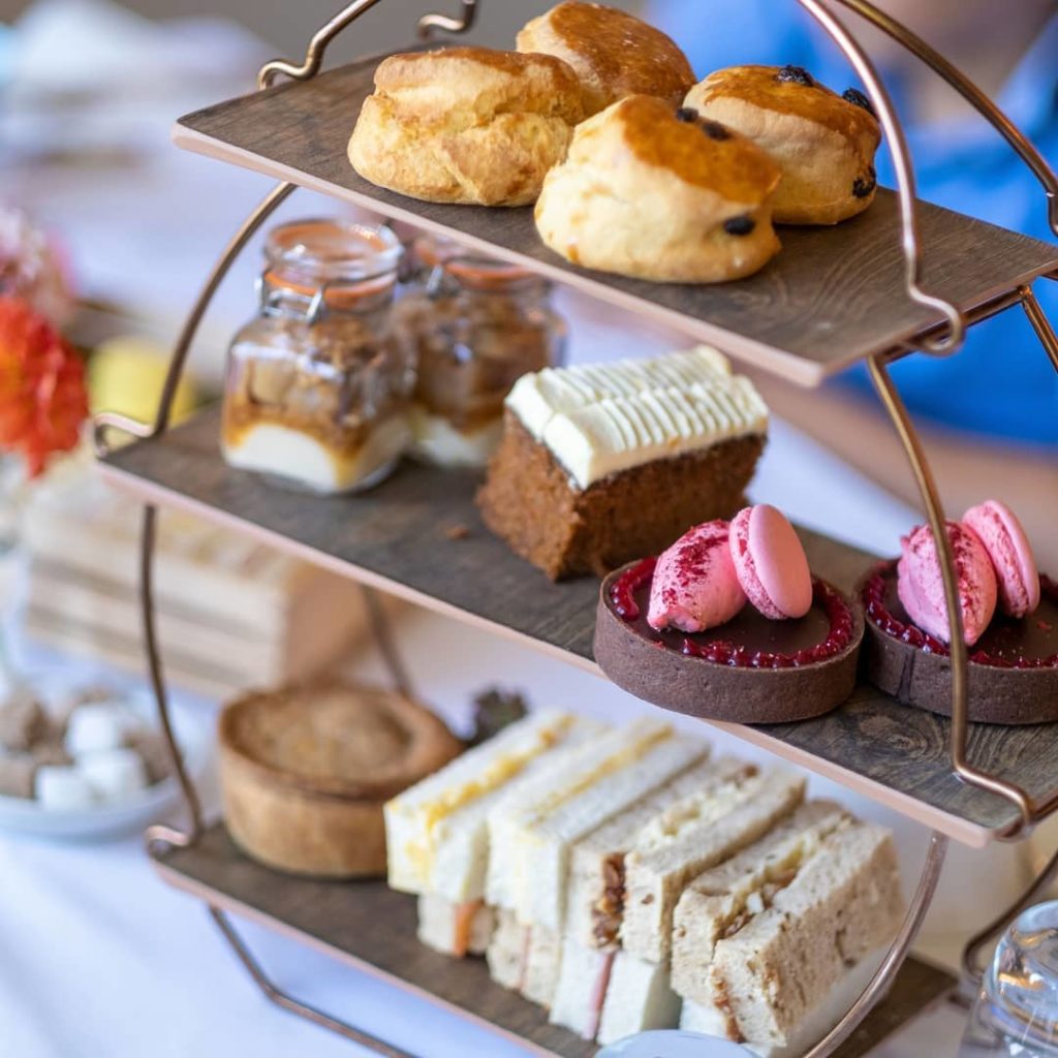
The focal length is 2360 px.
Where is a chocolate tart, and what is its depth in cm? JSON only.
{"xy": [730, 656], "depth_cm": 60.0}
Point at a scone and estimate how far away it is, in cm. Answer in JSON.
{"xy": [660, 196], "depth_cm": 57.3}
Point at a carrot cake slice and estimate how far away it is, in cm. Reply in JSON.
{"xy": [621, 458], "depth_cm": 66.7}
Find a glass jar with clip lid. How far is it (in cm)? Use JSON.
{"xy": [321, 362], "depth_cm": 70.6}
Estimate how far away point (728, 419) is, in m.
0.690
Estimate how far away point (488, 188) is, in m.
0.606
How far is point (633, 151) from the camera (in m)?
0.574
